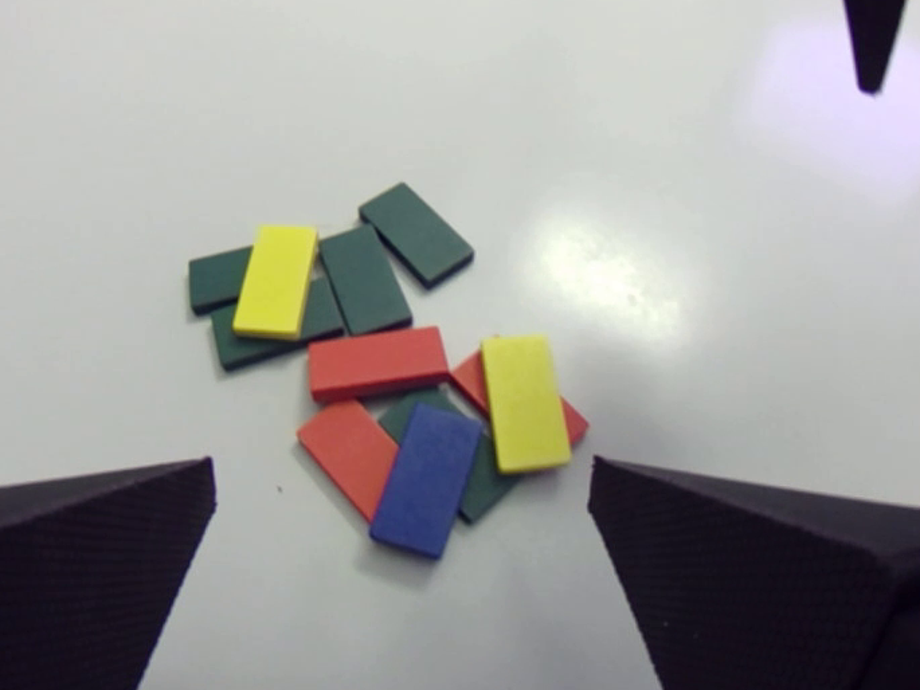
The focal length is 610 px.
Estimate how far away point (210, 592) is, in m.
0.161
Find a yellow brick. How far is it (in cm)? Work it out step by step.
Location: (528, 426)
Opposite edges: (490, 408), (559, 397)
Size in the image = sqrt((559 - 490)^2 + (408 - 397)^2) = 70 px
Physical size ≈ 2.1 cm
Depth = focal length * physical size / size in the image = 610 * 2.1 / 70 = 18.3 cm
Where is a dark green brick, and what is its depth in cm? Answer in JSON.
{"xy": [242, 352], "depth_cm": 19.5}
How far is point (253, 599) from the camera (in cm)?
16.0
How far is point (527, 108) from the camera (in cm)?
25.4
